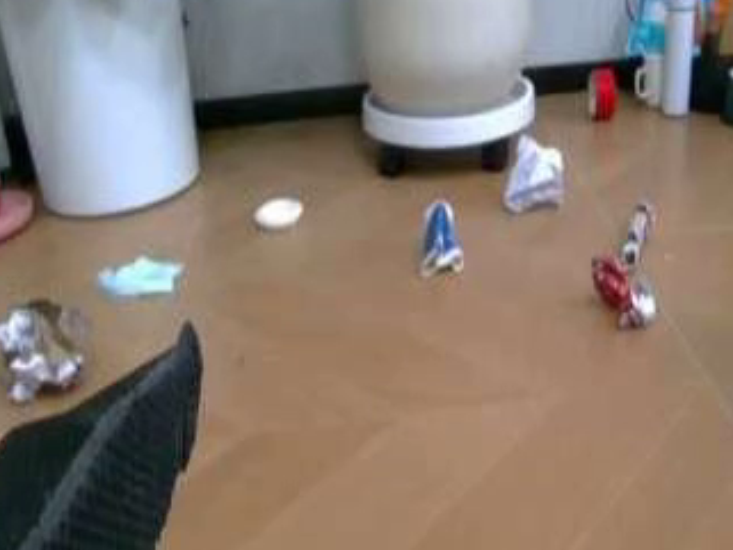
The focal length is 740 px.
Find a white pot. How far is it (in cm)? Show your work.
Location: (92, 42)
Opposite edges: (17, 84), (186, 59)
Apparent span = √((186 − 17)² + (84 − 59)²) = 171 px
Physical span ≈ 34.0 cm
Depth = focal length × physical span ÷ apparent span = 740 × 34.0 ÷ 171 = 147.1 cm
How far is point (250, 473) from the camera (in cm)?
89.2
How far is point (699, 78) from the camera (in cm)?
184.7
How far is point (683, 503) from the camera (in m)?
0.812
